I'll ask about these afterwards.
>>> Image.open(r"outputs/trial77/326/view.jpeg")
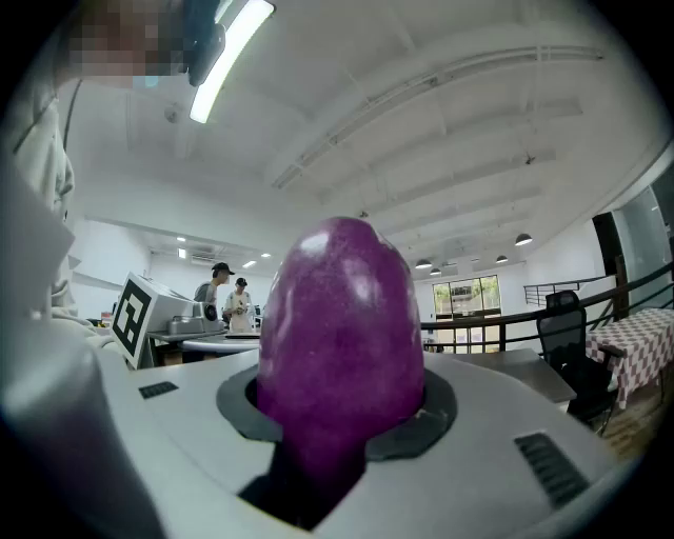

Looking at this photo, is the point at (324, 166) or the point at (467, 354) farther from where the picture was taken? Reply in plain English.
the point at (324, 166)
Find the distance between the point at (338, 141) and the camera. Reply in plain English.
It's 1.89 meters away.
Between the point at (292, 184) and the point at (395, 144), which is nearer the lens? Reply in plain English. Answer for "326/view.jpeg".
That's the point at (395, 144).
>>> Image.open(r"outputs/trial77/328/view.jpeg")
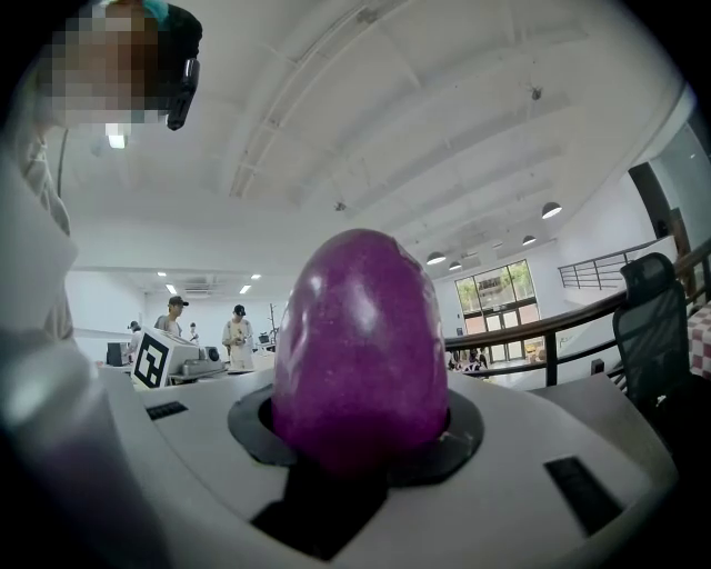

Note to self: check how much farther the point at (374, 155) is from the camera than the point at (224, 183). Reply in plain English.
0.59 meters behind.
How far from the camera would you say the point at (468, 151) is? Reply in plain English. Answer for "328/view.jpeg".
The point at (468, 151) sits about 2.44 meters away.
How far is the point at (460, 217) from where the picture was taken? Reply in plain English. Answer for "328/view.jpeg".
Estimated at 4.78 meters.
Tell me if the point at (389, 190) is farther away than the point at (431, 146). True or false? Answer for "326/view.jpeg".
True.
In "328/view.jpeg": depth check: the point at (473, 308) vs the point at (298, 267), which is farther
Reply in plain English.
the point at (473, 308)
